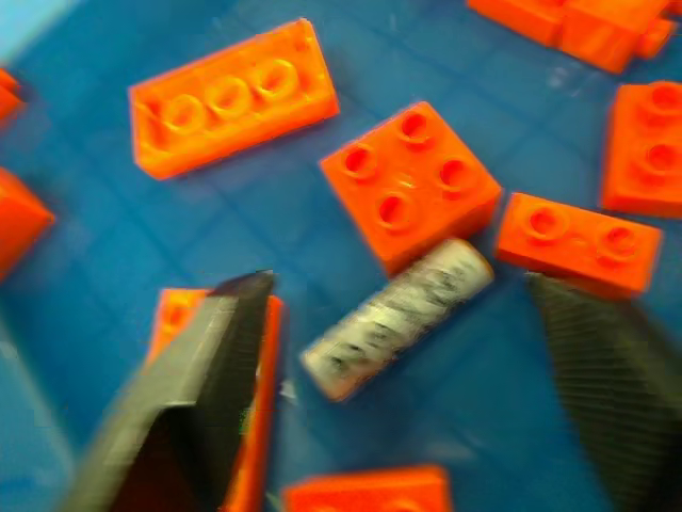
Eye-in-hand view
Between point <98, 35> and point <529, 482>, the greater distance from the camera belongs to point <98, 35>.
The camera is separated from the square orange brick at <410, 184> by 10.4 cm.
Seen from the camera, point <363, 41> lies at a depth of 14.2 cm.
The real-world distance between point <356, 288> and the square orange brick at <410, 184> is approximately 3.2 cm.
